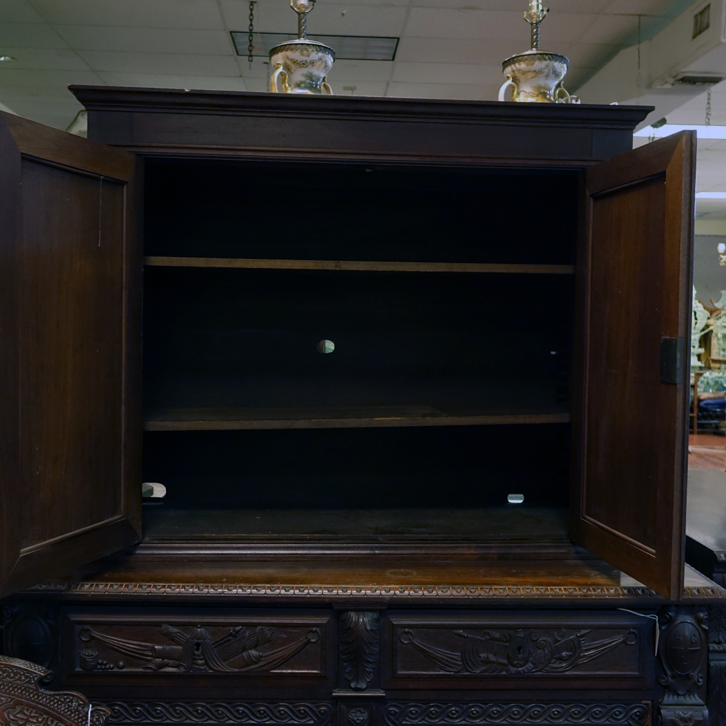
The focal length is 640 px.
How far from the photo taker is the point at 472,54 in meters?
3.41

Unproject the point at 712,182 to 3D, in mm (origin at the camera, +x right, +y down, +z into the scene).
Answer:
(3587, -1851, 6590)

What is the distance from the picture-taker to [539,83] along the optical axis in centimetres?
139

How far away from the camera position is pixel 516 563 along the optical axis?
53.2 inches

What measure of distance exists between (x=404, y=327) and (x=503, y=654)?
2.84 feet

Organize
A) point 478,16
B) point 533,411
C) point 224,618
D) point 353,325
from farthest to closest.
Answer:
1. point 478,16
2. point 353,325
3. point 533,411
4. point 224,618

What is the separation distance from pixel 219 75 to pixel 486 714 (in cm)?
366

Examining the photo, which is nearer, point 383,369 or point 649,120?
point 383,369

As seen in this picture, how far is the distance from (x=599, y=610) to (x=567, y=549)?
0.55 feet

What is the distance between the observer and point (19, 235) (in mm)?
1062

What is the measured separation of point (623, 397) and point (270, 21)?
2.67 meters

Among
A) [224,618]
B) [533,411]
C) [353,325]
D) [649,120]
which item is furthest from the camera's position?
[649,120]

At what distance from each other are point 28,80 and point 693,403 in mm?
6282

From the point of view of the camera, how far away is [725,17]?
106 inches

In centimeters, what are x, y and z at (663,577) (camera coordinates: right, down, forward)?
(52, 37, 112)

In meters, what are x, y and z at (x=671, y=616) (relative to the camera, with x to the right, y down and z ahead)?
(0.59, 0.48, 1.23)

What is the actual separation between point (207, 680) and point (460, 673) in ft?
1.58

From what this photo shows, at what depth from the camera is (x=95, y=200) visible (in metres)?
1.20

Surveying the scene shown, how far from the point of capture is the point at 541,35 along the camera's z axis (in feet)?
10.4

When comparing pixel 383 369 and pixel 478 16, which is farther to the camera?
pixel 478 16

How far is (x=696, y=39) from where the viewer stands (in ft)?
9.38

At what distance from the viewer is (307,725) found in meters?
1.23

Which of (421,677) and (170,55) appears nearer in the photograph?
(421,677)
